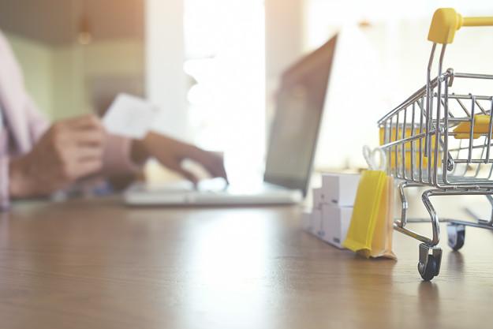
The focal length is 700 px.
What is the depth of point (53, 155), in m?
0.979
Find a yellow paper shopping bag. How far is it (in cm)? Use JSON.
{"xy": [372, 216], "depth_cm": 55.4}
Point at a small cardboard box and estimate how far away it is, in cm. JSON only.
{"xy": [335, 223], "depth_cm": 61.5}
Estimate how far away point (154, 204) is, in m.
0.982
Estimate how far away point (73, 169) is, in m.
0.979
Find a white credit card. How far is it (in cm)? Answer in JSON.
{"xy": [129, 117], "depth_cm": 95.8}
